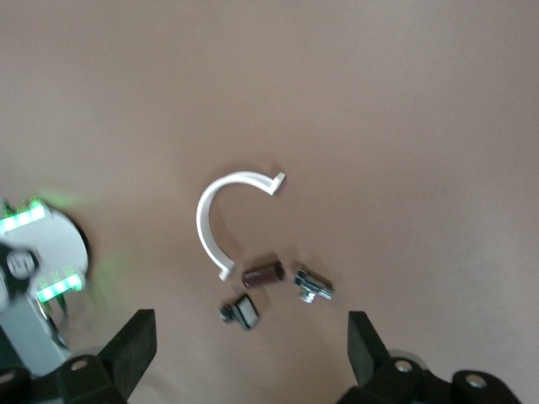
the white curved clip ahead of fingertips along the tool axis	29.2cm
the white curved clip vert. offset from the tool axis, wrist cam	Up 7.1cm
